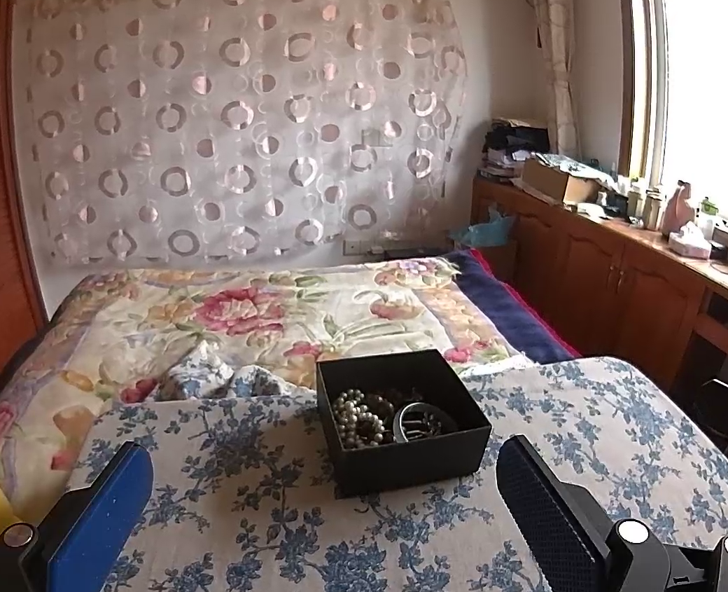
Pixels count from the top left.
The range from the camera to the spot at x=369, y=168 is 2.2 m.
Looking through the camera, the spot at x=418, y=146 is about 2.2 m away.
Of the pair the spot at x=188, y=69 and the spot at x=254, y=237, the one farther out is the spot at x=254, y=237.
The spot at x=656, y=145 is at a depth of 1.7 m.
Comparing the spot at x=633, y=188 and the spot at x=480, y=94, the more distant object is the spot at x=480, y=94.
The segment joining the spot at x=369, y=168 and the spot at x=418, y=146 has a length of 0.3 m.
